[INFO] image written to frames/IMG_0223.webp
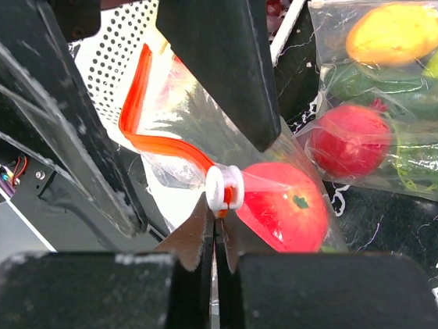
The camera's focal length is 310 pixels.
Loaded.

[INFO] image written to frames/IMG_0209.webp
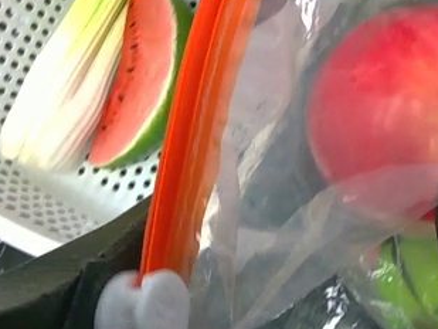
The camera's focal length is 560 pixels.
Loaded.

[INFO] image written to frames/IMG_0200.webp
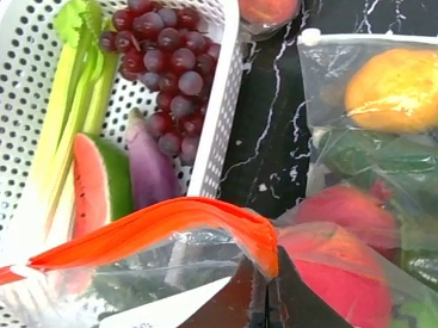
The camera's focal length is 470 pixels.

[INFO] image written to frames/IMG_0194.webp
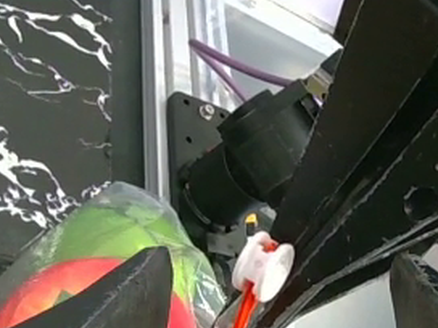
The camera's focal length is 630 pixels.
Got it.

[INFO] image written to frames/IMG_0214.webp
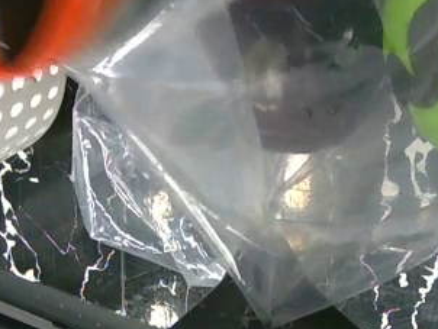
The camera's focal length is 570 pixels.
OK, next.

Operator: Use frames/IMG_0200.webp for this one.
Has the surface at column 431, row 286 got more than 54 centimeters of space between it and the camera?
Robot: no
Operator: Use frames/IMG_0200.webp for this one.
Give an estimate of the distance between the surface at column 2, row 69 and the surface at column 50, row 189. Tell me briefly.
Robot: About 11.9 centimeters, straight-line.
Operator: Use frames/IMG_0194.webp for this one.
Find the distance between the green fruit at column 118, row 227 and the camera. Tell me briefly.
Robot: The depth is 30.1 centimeters.
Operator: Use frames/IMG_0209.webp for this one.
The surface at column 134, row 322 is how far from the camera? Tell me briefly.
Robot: That's 9.8 centimeters.
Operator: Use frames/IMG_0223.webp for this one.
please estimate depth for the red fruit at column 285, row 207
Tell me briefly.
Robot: Roughly 18.8 centimeters from the viewpoint.
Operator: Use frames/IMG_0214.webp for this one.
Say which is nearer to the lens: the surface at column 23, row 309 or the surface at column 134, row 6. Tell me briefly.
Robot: Should be the surface at column 134, row 6.
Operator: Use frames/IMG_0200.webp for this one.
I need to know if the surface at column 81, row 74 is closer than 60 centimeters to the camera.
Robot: yes
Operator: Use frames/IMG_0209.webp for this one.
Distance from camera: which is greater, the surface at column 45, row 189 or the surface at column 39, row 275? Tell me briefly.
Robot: My answer is the surface at column 45, row 189.
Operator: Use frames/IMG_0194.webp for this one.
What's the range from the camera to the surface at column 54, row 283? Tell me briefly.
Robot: Approximately 24.5 centimeters.
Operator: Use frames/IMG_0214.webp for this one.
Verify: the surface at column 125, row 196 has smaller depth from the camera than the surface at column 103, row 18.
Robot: no
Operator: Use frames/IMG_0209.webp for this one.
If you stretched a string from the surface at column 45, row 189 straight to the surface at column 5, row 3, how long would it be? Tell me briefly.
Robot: Straight line: 13.8 centimeters.
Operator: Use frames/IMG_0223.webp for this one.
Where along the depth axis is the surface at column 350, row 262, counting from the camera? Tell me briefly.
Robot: Somewhere near 3.4 centimeters.
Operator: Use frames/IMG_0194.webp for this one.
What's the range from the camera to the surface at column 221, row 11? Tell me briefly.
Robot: 68.3 centimeters, roughly.
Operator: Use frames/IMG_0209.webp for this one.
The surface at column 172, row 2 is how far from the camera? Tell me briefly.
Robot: The depth is 40.3 centimeters.
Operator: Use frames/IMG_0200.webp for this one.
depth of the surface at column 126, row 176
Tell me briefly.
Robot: The depth is 41.9 centimeters.
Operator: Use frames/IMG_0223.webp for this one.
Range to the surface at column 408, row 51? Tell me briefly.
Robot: About 30.5 centimeters from the camera.
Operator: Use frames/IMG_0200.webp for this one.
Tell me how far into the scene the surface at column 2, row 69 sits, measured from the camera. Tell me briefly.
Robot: Approximately 45.8 centimeters.
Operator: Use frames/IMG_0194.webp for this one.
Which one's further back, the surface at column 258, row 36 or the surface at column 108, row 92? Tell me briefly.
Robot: The surface at column 258, row 36 is farther.
